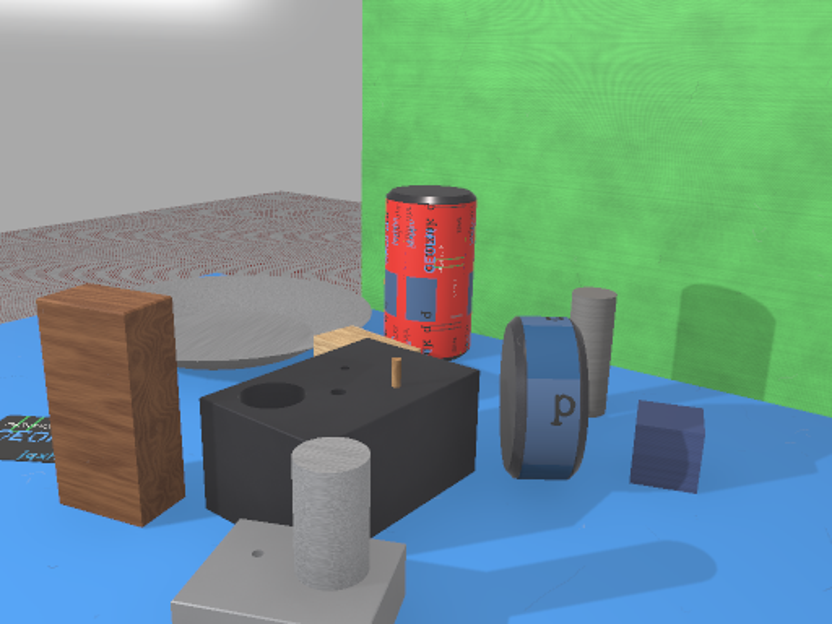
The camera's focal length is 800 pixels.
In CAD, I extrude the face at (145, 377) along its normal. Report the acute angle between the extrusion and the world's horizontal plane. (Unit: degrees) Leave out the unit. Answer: 0
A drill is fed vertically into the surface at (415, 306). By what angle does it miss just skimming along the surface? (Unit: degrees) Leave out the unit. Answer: 0
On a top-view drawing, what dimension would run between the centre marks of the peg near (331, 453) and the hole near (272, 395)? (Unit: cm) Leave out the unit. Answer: 9
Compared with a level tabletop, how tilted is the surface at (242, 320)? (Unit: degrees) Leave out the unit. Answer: 0
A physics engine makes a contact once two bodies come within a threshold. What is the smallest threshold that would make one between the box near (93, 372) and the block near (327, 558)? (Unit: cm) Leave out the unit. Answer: 6
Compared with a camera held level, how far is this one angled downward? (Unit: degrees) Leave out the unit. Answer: 17
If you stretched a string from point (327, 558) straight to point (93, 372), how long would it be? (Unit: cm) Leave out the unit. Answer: 15
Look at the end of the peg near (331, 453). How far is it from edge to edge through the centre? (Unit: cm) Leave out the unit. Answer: 3
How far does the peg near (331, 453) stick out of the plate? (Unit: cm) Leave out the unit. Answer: 5
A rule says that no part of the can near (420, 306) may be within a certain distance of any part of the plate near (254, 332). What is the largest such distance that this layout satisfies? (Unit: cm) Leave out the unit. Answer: 1
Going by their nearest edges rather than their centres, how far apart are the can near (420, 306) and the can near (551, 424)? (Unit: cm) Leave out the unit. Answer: 12
